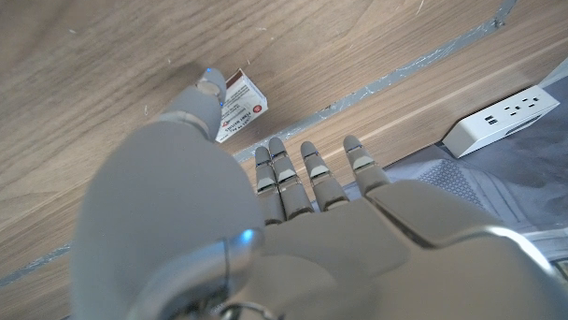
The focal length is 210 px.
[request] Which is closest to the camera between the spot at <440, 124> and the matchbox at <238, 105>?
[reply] matchbox at <238, 105>
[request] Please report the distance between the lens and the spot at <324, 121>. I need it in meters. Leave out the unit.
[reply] 0.245
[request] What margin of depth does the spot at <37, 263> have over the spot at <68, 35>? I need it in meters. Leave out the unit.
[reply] 0.152
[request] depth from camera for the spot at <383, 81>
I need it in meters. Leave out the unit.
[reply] 0.229
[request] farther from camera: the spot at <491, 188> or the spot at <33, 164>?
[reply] spot at <491, 188>
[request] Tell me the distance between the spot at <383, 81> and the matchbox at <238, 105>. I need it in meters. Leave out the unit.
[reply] 0.160
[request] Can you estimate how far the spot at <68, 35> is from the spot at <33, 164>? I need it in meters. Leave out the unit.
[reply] 0.111
